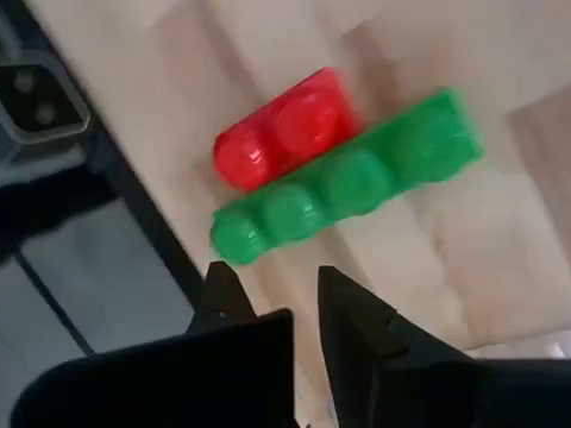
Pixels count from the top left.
Q1. How far does the red block lie from the point of view of this shot? In mm, please.
A1. roughly 153 millimetres

Q2. Using depth, how far is point x=491, y=23 from point x=568, y=194? In mm, please.
A2. roughly 78 millimetres

Q3. Depth of the green block at x=349, y=178 from the viewer? In mm, please.
A3. roughly 154 millimetres

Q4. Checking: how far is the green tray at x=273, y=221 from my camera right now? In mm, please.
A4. green tray not visible

